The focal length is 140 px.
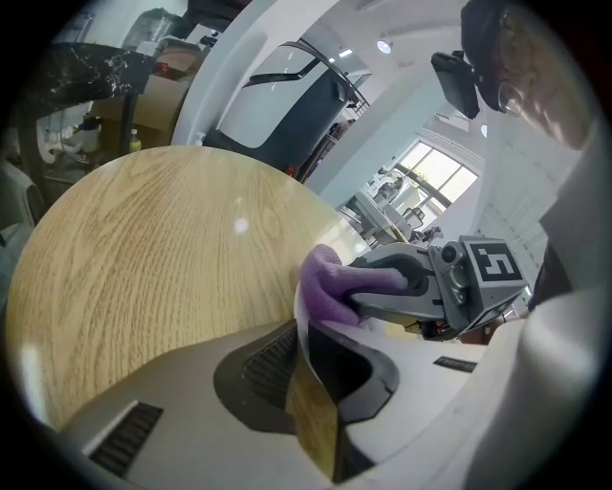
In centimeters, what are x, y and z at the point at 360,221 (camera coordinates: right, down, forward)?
(33.3, -13.9, 83.4)

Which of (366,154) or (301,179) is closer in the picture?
(366,154)

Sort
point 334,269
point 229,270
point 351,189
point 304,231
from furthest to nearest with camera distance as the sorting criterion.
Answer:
point 351,189, point 304,231, point 334,269, point 229,270

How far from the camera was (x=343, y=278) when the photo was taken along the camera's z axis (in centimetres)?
12.8

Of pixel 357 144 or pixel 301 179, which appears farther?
pixel 301 179

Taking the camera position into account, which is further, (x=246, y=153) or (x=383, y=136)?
(x=246, y=153)

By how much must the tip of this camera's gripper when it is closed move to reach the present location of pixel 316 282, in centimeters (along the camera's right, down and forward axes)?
(0.1, -1.8, 2.0)

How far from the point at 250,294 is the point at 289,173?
3.513ft

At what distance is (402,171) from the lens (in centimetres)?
529.1

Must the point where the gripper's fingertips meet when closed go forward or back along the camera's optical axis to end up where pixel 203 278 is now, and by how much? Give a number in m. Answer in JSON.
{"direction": "back", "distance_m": 0.024}

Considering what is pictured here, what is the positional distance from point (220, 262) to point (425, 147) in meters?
7.81

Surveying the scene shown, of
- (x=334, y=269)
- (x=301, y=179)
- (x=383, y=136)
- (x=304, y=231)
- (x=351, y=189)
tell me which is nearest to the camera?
(x=334, y=269)

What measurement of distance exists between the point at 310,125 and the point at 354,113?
581.1cm

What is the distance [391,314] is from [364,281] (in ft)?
0.13

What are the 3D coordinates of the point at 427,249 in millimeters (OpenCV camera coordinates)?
(152, 6, 148)

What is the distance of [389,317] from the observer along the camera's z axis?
4.54 inches

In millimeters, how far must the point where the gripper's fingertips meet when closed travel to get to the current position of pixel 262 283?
49

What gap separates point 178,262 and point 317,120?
1.12 m

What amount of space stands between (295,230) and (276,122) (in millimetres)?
931

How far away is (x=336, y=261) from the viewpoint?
150 millimetres

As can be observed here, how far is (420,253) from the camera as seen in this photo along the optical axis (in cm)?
14.9

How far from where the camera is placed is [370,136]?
0.57m

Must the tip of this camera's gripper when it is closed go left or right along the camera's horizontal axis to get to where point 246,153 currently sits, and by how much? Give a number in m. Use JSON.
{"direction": "left", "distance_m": 0.403}

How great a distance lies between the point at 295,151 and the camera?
3.032ft

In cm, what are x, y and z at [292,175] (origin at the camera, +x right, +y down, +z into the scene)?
(-10.3, -52.7, 103.9)

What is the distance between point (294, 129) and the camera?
805 millimetres

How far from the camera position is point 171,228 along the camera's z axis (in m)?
0.09
